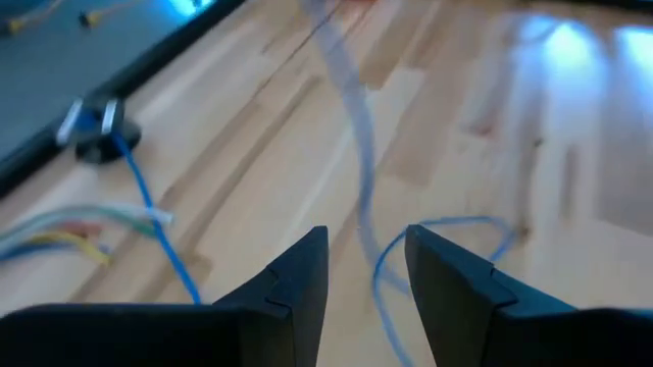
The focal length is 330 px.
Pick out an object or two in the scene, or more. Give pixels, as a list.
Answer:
- cord (351, 112)

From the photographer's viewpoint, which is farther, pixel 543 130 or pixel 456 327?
pixel 543 130

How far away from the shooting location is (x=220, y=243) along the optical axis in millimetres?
270

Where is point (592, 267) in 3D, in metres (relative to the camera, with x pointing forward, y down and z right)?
(0.240, 0.060, 0.193)

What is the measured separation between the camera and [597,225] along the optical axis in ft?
0.852

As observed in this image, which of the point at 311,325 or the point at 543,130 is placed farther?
the point at 543,130

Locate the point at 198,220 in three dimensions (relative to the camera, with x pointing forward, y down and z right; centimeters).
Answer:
(28.4, 2.9, -11.3)

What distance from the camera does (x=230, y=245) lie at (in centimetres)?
26.9

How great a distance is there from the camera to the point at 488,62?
393mm

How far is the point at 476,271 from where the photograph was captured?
0.230ft

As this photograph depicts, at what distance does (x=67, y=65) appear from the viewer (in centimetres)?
195.8

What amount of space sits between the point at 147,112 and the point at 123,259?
0.599ft

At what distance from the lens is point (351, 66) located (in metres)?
0.401

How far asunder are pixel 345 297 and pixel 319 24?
0.383 m

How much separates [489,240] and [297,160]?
0.591 feet

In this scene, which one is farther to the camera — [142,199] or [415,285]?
[142,199]

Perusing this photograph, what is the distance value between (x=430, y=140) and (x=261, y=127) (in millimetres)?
172

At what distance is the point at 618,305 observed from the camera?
224mm
